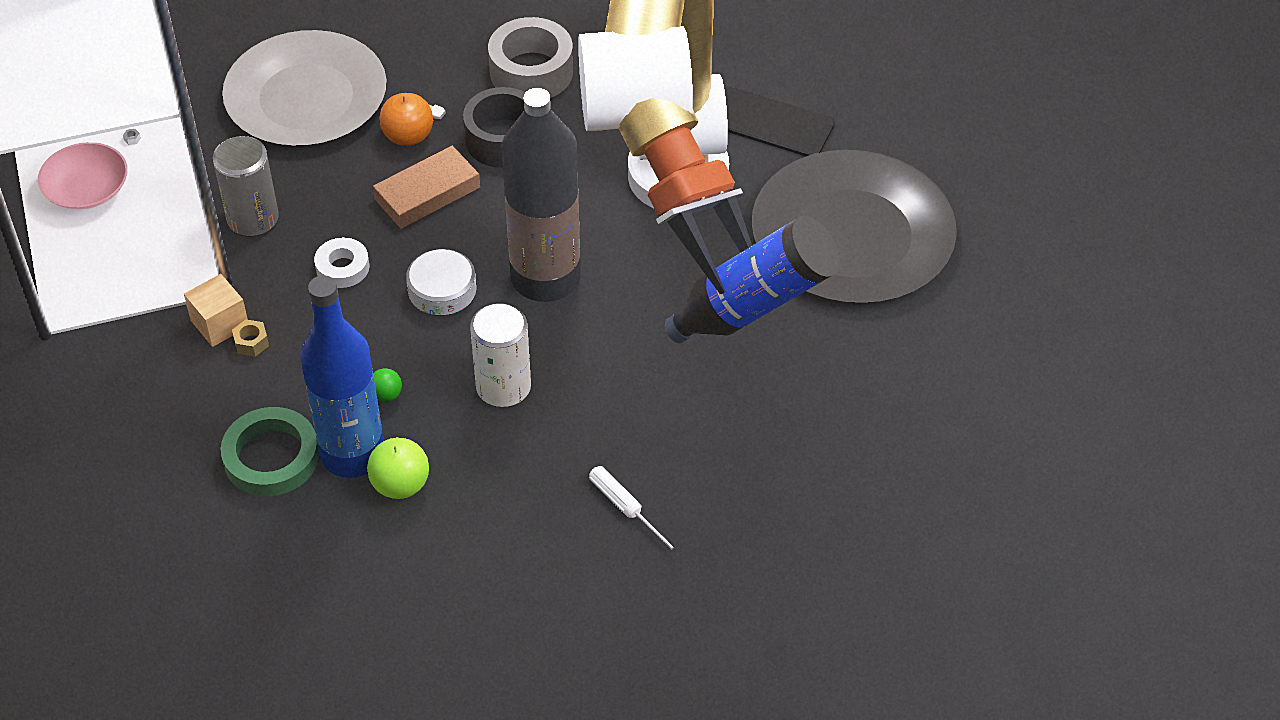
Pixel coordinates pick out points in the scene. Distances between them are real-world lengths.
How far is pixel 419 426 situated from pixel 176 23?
31.14 inches

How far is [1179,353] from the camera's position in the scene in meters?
2.52

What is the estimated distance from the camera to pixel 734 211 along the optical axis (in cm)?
215.1

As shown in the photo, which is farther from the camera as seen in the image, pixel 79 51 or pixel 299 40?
pixel 299 40

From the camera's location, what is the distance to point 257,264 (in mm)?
2607

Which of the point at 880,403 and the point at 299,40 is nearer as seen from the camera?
the point at 880,403

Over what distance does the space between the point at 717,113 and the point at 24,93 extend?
823mm

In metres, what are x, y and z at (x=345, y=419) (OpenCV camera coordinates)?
(-0.330, 0.067, 2.317)

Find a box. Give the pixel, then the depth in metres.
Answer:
[426,186], 2.653 metres

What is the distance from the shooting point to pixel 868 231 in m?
2.64

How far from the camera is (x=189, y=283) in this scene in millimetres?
2580

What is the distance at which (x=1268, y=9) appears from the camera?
9.526 feet

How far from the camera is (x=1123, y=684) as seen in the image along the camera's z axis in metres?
2.24

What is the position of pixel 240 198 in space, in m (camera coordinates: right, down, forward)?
(-0.497, -0.201, 2.574)

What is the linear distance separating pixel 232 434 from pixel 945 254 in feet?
2.96

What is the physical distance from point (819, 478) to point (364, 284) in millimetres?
626

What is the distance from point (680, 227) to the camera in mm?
2092

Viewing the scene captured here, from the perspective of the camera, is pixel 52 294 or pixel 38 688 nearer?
pixel 38 688
